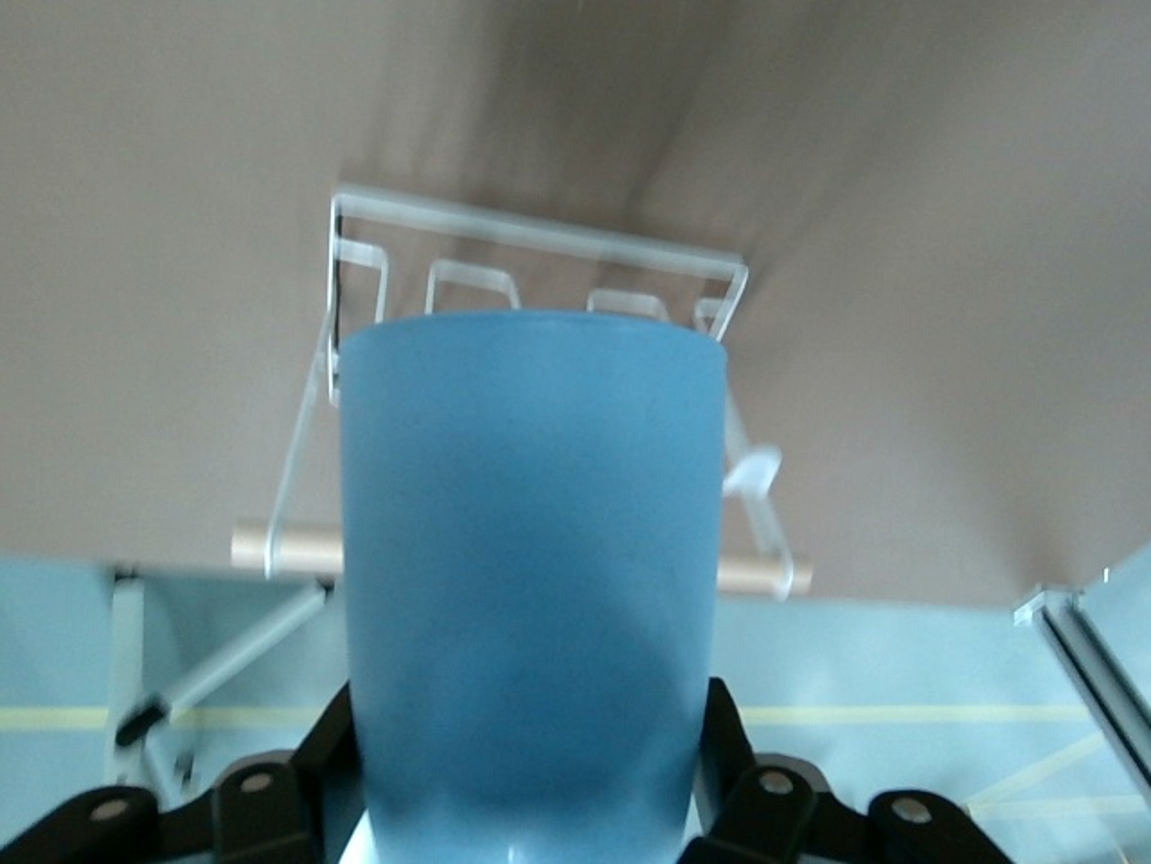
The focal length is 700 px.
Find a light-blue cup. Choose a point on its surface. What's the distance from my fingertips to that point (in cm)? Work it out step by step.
Where the fingertips would meet: pixel (537, 703), depth ≈ 16.4 cm
Light-blue cup: pixel (533, 454), depth ≈ 9.2 cm
Ahead = object depth − fingertip depth = 9.2 − 16.4 = -7.2 cm
Right of the fingertips ≈ 0.4 cm
Down from the fingertips ≈ -6.0 cm
Distance = √(ahead² + right² + down²) = √((-7.2)² + 0.4² + (-6.0)²) = 9.4 cm
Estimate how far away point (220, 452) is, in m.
0.462
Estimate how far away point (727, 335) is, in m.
0.445
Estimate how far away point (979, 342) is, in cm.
47.7
